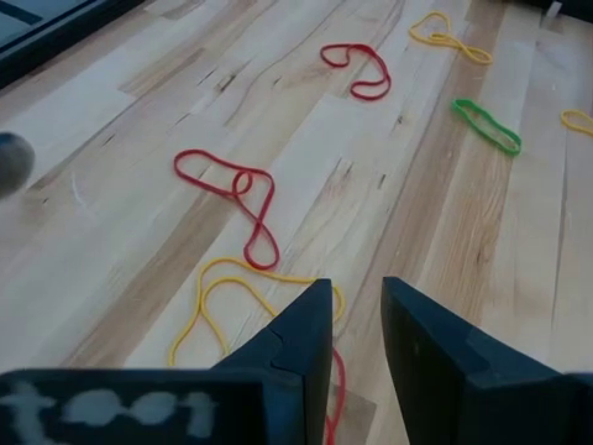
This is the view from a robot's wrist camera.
How far does the camera sit from the spot at column 148, row 105? (Unit: cm) I'd say 33.7 cm.
Quick check: how far is the spot at column 452, row 364 from the spot at column 508, row 277? (Unit: cm) They're about 23.3 cm apart.
From the camera, how far is the spot at column 508, row 277? (Unit: cm) 26.0 cm from the camera.
